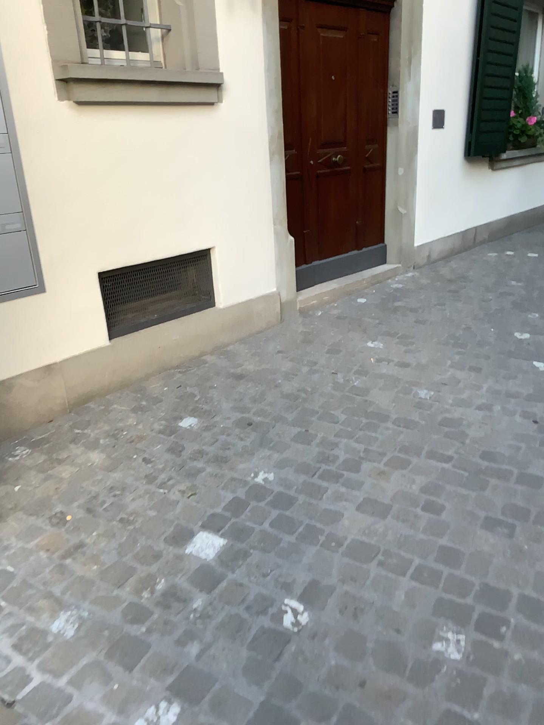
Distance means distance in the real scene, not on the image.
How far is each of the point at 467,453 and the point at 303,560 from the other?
93 cm

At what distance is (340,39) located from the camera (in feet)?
13.8

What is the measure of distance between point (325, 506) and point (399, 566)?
368 millimetres

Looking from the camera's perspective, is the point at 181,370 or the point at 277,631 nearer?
the point at 277,631

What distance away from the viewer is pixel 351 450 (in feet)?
8.14

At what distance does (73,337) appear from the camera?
286 cm

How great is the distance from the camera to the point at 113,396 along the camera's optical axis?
120 inches

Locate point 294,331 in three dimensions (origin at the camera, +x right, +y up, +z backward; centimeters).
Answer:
(15, 15, -386)

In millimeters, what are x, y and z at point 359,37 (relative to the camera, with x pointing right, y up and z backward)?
(648, 2314, -4359)

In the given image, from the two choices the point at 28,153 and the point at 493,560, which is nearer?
the point at 493,560

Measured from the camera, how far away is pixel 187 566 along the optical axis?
1.87 metres

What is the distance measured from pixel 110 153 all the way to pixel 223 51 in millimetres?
986

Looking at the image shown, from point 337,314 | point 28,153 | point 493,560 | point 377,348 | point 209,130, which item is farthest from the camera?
point 337,314

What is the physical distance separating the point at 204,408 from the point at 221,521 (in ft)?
2.94

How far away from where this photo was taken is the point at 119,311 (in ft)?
10.2

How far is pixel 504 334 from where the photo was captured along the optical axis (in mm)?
3670

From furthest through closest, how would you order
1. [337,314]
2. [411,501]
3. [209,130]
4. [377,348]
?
1. [337,314]
2. [377,348]
3. [209,130]
4. [411,501]

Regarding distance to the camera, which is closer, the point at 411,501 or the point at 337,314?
the point at 411,501

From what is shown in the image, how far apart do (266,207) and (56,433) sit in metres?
1.92

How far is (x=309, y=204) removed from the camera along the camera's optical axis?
4285 millimetres

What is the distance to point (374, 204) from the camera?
4.89 meters

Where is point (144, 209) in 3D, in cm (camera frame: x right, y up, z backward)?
(-64, 74, -304)

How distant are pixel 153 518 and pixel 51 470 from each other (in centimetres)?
58
